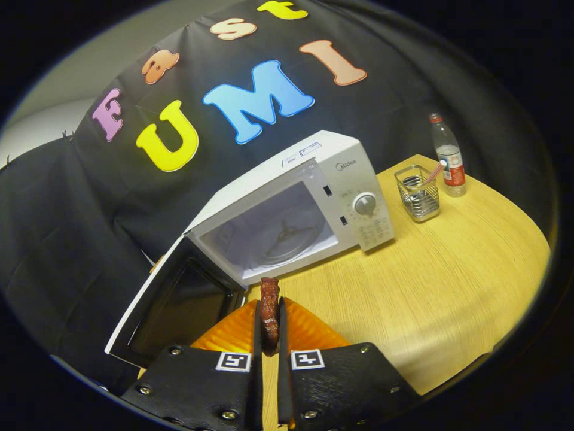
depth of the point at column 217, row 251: 43.4 centimetres.
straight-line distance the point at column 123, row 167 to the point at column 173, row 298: 88.2 centimetres.
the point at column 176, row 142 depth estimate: 68.5 centimetres.
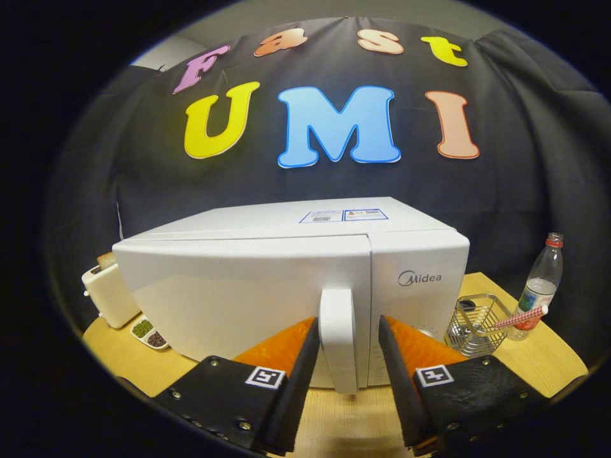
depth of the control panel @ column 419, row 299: 11.8 centimetres.
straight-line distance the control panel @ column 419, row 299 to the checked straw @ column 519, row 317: 17.4 centimetres.
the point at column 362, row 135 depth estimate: 52.5 centimetres.
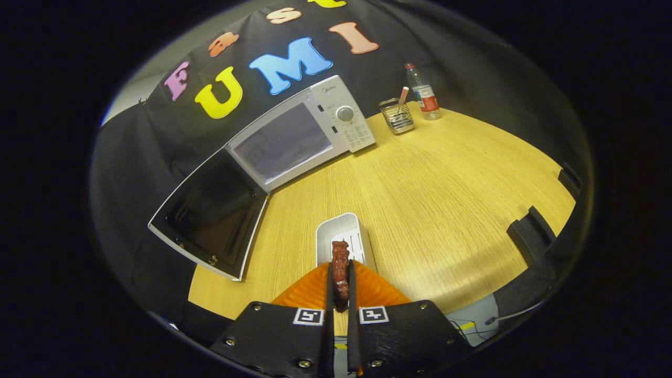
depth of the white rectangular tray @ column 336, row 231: 25.9 centimetres.
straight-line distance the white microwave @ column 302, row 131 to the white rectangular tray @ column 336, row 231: 33.1 centimetres.
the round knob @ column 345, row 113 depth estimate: 36.8 centimetres.
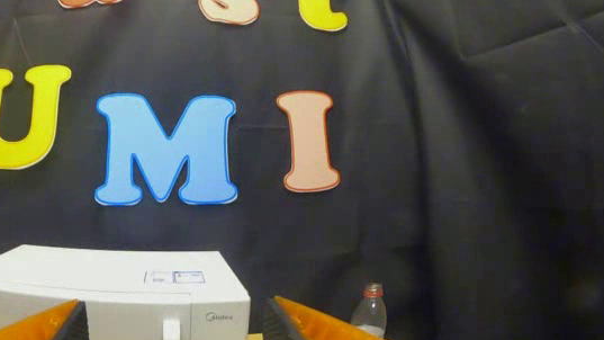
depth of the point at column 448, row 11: 85.8 centimetres.
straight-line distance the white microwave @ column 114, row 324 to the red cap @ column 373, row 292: 37.3 centimetres.
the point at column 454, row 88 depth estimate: 89.1 centimetres.
